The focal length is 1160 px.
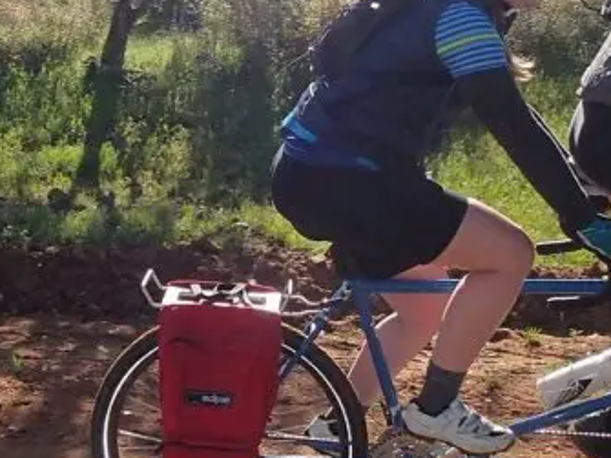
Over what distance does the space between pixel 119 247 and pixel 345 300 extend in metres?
4.46

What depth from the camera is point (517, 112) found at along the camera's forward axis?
10.8 feet

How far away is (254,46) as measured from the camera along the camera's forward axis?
13.5 meters

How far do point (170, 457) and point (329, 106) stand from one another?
1220 millimetres

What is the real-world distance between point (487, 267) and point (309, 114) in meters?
0.73

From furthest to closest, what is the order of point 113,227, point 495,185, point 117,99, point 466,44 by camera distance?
point 117,99 → point 495,185 → point 113,227 → point 466,44

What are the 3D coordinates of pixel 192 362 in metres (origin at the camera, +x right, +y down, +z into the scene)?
(-0.35, 0.42, 3.67)

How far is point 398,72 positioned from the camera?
345 cm

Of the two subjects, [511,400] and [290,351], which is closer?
[290,351]

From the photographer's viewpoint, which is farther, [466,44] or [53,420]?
[53,420]

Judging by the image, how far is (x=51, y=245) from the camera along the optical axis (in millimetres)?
8042

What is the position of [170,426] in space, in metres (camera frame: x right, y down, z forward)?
(-0.42, 0.62, 3.72)

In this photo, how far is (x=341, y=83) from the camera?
3535 millimetres

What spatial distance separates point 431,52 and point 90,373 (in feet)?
10.8

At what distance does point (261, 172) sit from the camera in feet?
33.6

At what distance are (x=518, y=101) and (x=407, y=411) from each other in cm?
106

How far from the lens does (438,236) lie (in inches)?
139

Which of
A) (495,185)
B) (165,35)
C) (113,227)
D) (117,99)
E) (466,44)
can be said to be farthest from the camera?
(165,35)

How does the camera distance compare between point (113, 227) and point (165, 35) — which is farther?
point (165, 35)

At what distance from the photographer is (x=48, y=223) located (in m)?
8.39

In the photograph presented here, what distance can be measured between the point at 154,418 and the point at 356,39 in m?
1.50

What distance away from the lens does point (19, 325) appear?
7.00 meters

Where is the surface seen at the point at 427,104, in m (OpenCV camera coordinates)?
(0.37, -0.38, 3.50)
